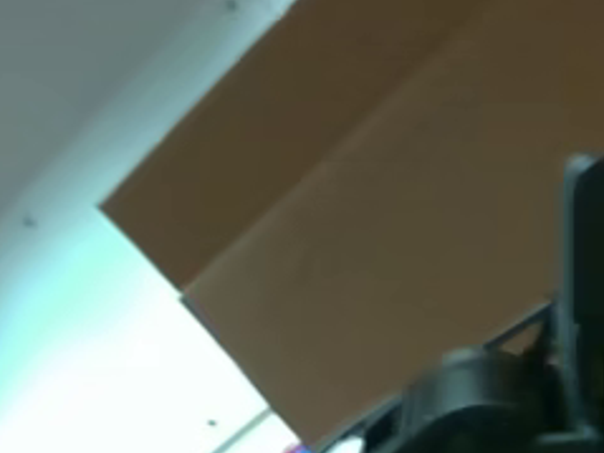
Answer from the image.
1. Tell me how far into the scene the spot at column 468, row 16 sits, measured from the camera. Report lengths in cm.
82
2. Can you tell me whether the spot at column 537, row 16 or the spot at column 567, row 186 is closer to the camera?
spot at column 567, row 186
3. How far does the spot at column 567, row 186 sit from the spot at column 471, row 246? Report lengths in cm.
60
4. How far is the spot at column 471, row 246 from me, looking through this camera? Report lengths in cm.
85
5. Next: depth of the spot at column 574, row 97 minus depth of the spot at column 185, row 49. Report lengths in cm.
-184
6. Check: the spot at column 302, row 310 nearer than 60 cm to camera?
No
